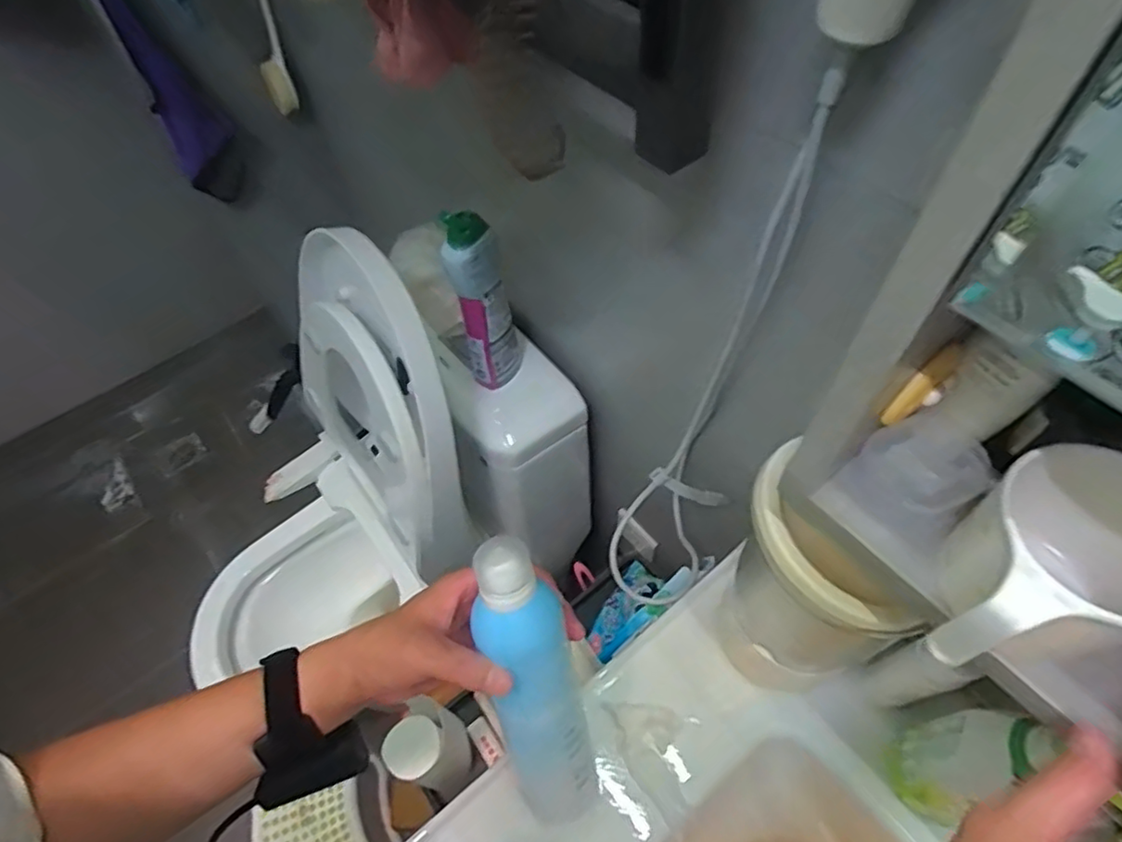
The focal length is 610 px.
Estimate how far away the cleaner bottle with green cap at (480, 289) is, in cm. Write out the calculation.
Edges: (456, 211), (501, 387)
Real size ≈ 21.6 cm
Size in pixels = √((501 − 456)² + (387 − 211)²) = 182 px
Depth = focal length × real size ÷ size in pixels = 610 × 21.6 ÷ 182 = 72.4 cm
